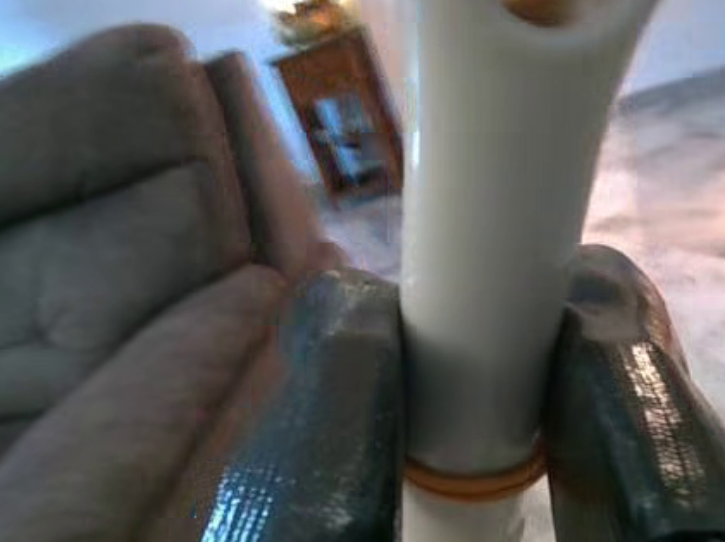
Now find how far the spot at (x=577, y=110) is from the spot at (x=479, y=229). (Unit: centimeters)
1.6 cm
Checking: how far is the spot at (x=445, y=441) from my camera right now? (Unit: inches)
3.5 in
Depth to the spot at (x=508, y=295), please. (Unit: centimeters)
7.6 cm
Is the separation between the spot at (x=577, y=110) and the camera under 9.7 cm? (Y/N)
Y
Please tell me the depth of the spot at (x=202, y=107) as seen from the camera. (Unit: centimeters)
96.3 cm
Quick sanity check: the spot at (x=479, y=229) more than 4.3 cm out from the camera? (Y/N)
Y
